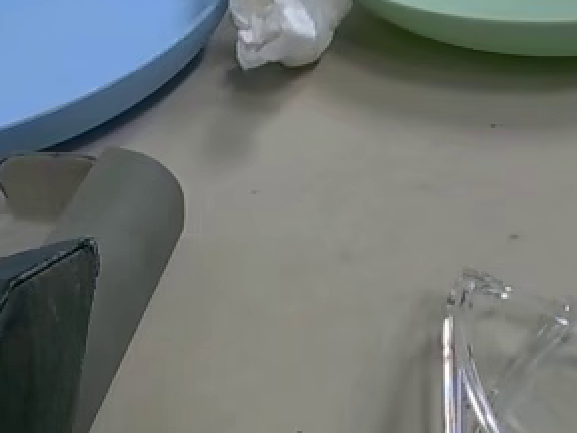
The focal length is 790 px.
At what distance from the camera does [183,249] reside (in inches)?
8.88

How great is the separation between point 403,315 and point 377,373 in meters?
0.02

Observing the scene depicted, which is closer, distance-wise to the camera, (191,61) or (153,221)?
(153,221)

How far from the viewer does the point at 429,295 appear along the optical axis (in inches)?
7.91

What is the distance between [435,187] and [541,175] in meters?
0.03

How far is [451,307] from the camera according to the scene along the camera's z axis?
197 mm

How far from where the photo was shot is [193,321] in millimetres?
206

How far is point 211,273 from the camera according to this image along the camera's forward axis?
21.8 cm

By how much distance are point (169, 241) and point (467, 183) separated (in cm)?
8.6

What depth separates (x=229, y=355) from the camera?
197 millimetres

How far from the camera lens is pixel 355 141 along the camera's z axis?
248 mm

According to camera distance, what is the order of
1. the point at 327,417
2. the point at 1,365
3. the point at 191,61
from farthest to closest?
1. the point at 191,61
2. the point at 327,417
3. the point at 1,365

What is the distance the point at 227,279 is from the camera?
21.5 centimetres

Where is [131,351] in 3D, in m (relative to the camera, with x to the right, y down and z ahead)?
(-0.040, 0.034, 0.202)

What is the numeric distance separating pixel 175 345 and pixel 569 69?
0.15 metres

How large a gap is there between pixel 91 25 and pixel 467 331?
210mm

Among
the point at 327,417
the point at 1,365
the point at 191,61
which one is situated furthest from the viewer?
the point at 191,61

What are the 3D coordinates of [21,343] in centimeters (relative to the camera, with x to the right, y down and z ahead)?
(-2.6, 1.2, 7.6)

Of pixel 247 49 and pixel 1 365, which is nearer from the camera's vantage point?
pixel 1 365

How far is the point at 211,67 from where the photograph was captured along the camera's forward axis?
11.36 inches

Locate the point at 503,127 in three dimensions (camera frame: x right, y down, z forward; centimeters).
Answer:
(6.6, -2.7, 24.1)

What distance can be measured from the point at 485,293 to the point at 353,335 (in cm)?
3.5

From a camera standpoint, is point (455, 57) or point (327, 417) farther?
point (455, 57)
